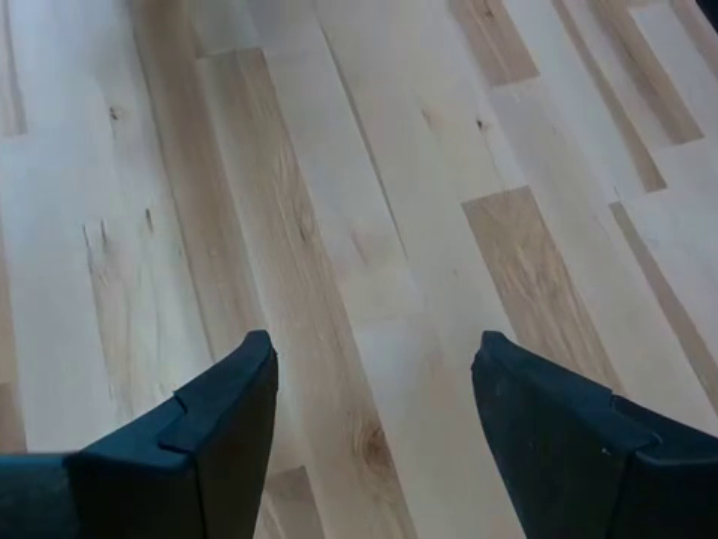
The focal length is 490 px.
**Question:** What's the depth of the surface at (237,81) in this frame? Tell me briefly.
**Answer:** Measured from the camera, the surface at (237,81) is 12.4 inches away.

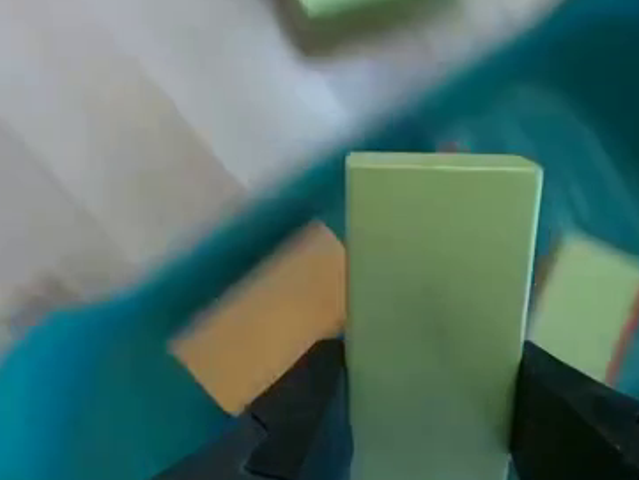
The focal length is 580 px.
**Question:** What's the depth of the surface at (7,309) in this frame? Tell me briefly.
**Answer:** Measured from the camera, the surface at (7,309) is 7.5 inches away.

